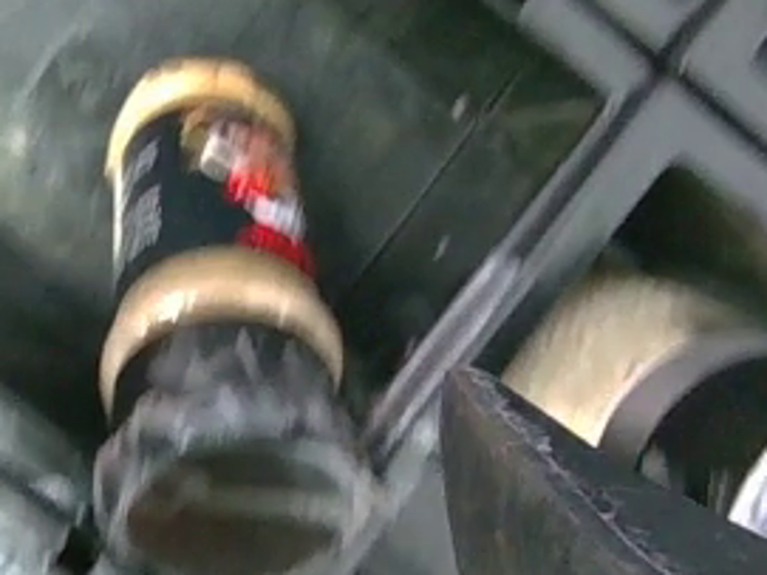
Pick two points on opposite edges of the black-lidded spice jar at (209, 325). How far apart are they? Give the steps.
Physical span ≈ 3.6 cm
Edge pixels: (114, 325), (335, 325)
Span in the image = 335 - 114 = 221 px
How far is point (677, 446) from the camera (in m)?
0.157
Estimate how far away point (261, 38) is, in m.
0.259
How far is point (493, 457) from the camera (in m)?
0.114
